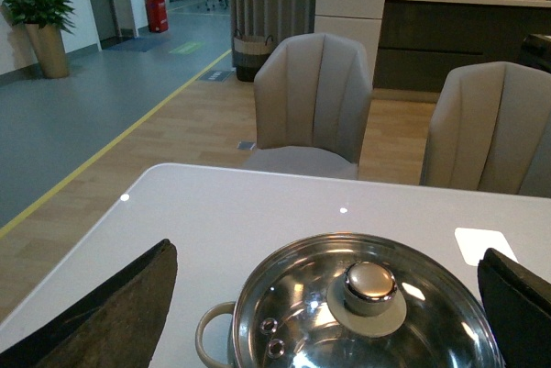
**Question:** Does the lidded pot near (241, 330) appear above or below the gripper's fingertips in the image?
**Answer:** below

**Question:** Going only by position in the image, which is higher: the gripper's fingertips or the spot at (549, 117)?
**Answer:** the spot at (549, 117)

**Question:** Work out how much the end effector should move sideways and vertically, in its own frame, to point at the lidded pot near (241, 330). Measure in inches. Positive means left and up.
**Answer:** [2.2, -8.6]

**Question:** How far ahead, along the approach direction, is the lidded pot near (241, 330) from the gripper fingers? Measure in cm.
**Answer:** 14.4

